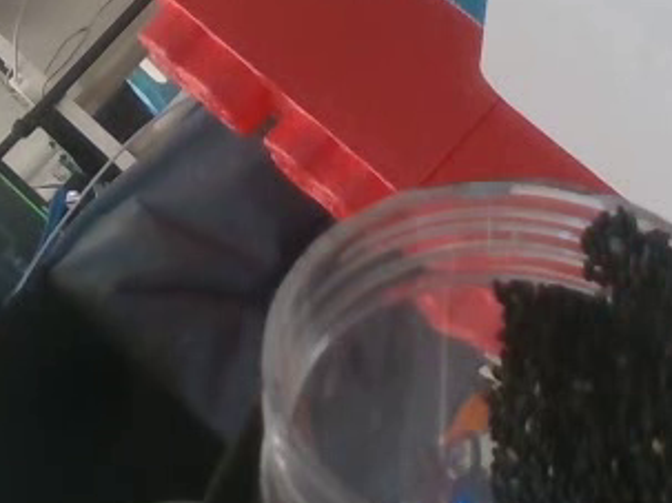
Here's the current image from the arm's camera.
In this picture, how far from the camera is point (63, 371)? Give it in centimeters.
Point (63, 371) lies at roughly 113.1 centimeters from the camera.

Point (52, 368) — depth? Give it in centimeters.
From the lens, point (52, 368) is about 113.0 centimeters away.

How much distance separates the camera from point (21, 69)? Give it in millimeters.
The camera is separated from point (21, 69) by 2411 millimeters.

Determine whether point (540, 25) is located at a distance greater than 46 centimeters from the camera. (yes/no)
yes

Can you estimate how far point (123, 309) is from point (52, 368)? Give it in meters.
Measured in 3D, the distance from point (52, 368) to point (123, 309) is 0.080 meters.

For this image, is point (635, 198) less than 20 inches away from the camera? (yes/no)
no

